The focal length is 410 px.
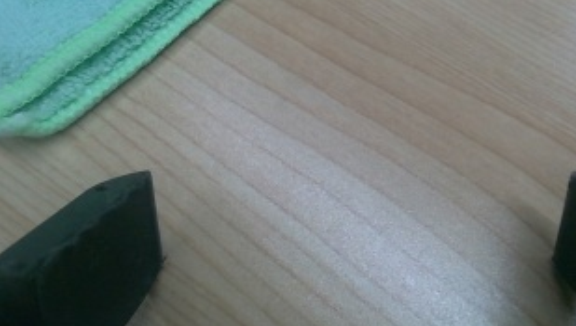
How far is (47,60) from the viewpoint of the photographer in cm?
12.1

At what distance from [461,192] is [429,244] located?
0.054 ft

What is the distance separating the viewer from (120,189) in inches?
3.01

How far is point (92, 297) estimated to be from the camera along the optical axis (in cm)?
6.6

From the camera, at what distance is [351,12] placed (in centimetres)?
12.9

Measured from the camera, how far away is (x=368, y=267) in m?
0.10

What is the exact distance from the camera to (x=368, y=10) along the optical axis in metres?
0.13

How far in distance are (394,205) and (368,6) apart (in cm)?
6.8

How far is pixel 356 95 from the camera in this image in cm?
11.5

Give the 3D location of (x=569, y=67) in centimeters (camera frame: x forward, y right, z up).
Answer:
(11.4, 8.4, 2.9)

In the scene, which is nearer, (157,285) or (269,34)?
(157,285)

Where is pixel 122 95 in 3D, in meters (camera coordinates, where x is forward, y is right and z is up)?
(0.121, -0.048, 0.019)

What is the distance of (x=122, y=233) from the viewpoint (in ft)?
0.24

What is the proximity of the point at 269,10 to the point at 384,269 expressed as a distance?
8.8 cm

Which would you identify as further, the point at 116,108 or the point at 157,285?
the point at 116,108

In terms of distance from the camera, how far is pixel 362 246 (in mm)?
97

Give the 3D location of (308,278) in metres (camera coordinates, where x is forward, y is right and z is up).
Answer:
(0.095, 0.005, -0.027)

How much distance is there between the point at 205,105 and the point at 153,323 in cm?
5.8

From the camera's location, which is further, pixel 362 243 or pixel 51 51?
pixel 51 51

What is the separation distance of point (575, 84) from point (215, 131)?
10.5 centimetres

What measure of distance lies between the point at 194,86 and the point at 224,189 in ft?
0.11
